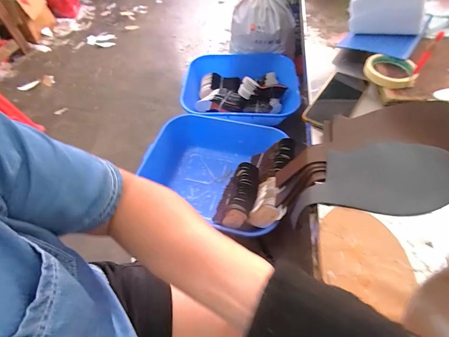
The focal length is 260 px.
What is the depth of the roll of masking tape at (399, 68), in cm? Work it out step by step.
Endpoints: (363, 67), (417, 78)
Physical size ≈ 10.7 cm
Apparent size = √((417 − 363)² + (78 − 67)²) = 55 px
Distance from the camera = focal length × physical size / apparent size = 260 × 10.7 / 55 = 50.6 cm
